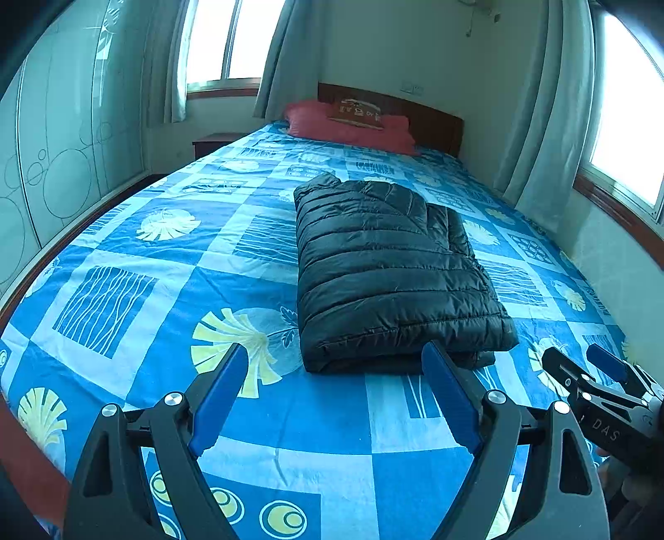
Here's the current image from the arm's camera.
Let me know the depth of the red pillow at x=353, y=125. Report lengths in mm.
about 1300 millimeters
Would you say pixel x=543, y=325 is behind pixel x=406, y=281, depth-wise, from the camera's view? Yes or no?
yes
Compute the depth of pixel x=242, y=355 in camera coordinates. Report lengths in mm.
about 104 millimeters
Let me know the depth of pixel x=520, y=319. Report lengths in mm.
about 376 millimeters
